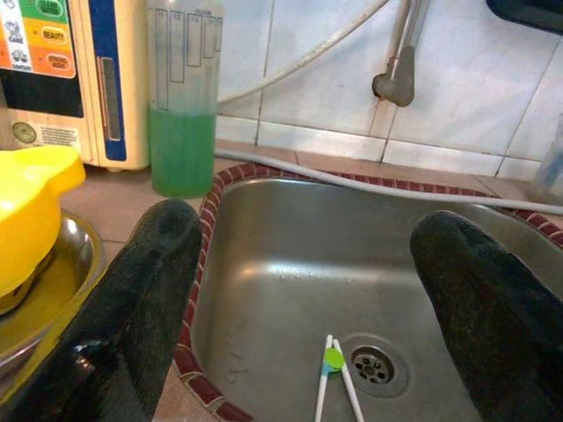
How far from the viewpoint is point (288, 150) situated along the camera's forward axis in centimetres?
50.6

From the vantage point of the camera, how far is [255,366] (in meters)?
0.37

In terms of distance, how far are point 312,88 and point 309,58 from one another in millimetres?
48

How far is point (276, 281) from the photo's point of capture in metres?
0.47

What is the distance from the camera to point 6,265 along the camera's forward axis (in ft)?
0.55

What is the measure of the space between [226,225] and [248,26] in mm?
249

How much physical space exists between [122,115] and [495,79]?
18.88 inches

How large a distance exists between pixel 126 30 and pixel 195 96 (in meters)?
0.07

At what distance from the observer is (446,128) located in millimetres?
512

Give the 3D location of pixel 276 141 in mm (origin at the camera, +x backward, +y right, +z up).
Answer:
(-504, -9, 96)

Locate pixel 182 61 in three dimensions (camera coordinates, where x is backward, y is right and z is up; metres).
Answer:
(-0.279, -0.080, 0.118)

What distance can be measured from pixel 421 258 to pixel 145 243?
7.2cm

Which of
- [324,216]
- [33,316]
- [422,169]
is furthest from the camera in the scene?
[422,169]

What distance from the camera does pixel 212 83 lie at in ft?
0.99

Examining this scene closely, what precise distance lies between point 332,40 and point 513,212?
0.32 m

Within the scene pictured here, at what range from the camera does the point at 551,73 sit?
1.590 feet

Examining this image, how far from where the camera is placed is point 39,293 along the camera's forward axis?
19.7cm

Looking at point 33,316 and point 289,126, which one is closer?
point 33,316

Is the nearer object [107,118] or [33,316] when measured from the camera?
[33,316]

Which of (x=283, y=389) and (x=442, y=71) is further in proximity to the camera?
(x=442, y=71)

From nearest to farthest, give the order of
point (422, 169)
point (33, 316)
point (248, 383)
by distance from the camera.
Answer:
point (33, 316)
point (248, 383)
point (422, 169)

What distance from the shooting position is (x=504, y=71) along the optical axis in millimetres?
479

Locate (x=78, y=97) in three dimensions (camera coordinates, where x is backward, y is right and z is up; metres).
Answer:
(-0.292, -0.170, 0.094)
